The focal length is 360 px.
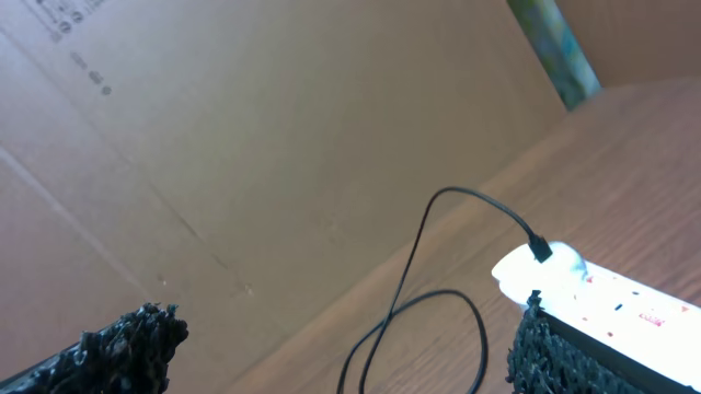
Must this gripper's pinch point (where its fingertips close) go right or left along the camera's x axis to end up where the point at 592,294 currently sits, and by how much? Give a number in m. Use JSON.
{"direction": "right", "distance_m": 0.200}

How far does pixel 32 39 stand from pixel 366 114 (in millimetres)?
525

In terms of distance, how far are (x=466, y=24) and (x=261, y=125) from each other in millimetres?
388

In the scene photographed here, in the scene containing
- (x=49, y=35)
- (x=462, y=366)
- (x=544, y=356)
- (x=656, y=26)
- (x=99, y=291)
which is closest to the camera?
(x=544, y=356)

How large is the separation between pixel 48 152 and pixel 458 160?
0.683 metres

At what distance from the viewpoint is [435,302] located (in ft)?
1.499

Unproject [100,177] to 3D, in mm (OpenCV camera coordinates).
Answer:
(-405, -29, 579)

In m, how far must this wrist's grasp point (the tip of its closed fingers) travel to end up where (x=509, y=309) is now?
0.333

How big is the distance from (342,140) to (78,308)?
0.539 m

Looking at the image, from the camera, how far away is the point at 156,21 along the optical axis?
55.1 cm

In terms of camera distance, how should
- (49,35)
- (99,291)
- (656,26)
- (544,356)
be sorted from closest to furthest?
(544,356)
(656,26)
(49,35)
(99,291)

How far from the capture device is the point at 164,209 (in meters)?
0.598

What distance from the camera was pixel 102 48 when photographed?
1.801 feet

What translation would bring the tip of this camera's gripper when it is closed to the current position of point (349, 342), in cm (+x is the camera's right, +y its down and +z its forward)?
(0.5, 17.7, 41.8)

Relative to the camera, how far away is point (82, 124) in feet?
1.849

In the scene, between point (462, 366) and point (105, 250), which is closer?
point (462, 366)

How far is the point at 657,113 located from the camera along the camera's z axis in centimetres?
46.9

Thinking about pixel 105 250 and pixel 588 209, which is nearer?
pixel 588 209

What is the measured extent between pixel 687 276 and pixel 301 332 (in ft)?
1.756

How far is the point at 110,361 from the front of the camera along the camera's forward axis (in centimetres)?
7.0

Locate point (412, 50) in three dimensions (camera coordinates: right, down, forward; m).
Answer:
(0.111, -0.245, 0.600)

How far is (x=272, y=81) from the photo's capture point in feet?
1.915

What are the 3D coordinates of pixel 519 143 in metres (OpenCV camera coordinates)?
(0.315, -0.094, 0.646)

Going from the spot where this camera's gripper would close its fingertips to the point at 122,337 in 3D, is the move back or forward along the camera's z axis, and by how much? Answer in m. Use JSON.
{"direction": "back", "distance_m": 0.021}

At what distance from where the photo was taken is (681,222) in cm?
31.8

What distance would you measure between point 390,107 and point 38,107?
0.562 meters

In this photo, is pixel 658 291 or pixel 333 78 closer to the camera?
pixel 658 291
